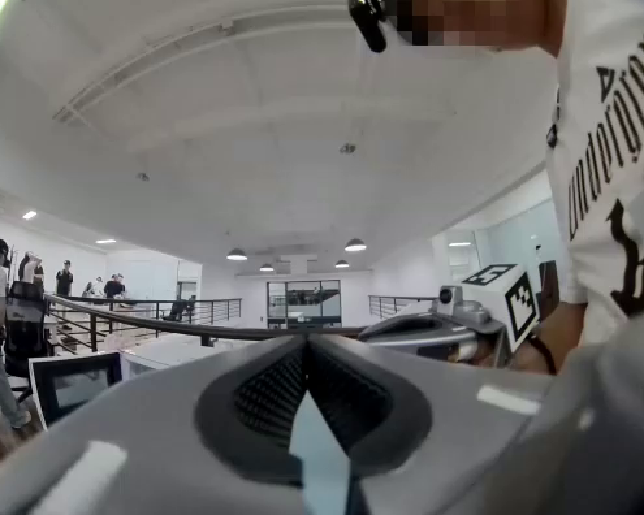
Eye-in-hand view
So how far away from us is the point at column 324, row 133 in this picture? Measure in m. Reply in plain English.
I'd estimate 2.67 meters.
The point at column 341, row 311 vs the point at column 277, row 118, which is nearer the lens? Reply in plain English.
The point at column 277, row 118, it seems.
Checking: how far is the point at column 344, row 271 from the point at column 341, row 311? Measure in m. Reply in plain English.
Somewhere around 1.63 meters.
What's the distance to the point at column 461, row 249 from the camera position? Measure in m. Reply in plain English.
The camera is 4.28 meters from the point at column 461, row 249.
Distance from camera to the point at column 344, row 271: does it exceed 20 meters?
no
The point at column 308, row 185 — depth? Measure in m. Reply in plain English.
The point at column 308, row 185 sits about 3.92 meters away.
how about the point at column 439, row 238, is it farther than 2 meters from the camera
yes
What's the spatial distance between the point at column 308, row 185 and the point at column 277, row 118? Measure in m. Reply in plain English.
Straight line: 1.70 meters.
